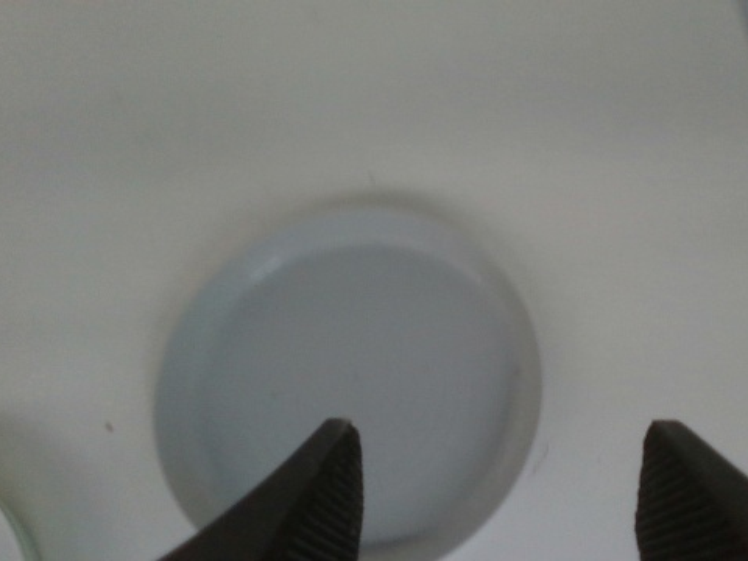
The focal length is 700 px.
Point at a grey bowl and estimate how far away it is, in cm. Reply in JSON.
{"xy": [356, 374], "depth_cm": 35.7}
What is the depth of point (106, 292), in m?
0.389
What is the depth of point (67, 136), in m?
0.427
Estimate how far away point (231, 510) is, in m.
0.085
